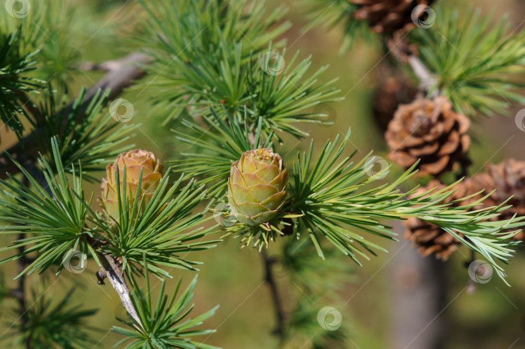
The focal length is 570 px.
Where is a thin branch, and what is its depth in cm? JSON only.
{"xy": [274, 293], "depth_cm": 26.5}
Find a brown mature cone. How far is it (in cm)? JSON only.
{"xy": [428, 136], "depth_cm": 21.8}
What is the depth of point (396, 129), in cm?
22.6
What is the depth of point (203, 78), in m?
0.195
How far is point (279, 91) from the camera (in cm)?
18.8
